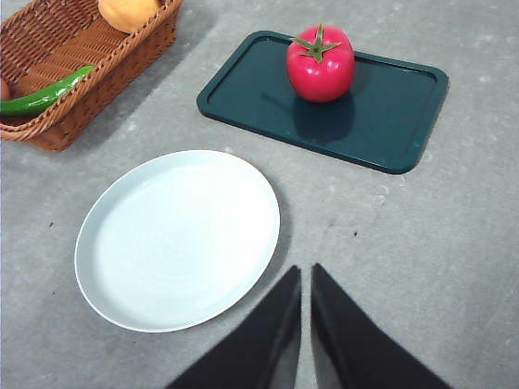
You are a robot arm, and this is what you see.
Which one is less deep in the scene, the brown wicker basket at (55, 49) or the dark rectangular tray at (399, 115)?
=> The dark rectangular tray sits closer.
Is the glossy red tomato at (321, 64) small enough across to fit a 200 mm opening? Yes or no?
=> Yes
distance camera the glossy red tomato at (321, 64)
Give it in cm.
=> Maybe 43.8 cm.
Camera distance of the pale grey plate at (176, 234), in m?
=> 0.393 m.
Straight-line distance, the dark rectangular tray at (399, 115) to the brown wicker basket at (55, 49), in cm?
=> approx 47.3 cm
